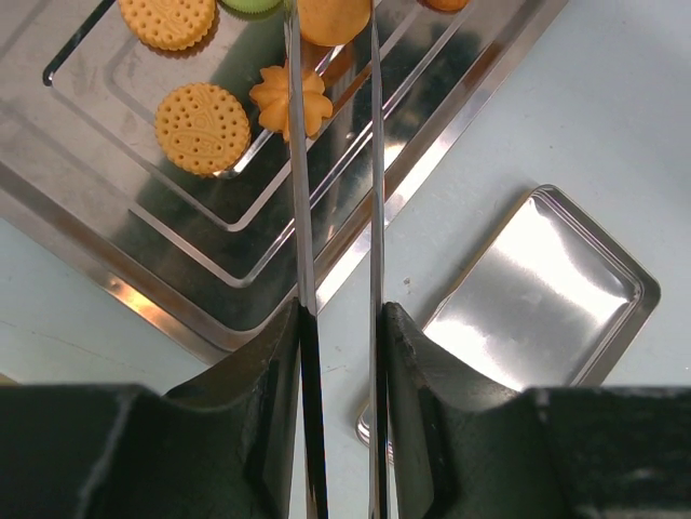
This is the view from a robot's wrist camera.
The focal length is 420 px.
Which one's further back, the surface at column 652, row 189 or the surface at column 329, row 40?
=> The surface at column 652, row 189.
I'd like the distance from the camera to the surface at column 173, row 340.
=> 23cm.
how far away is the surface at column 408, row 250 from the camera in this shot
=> 26cm.
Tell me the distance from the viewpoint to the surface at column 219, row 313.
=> 24cm.
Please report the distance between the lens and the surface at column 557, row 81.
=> 26cm.
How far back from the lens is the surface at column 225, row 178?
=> 24cm.
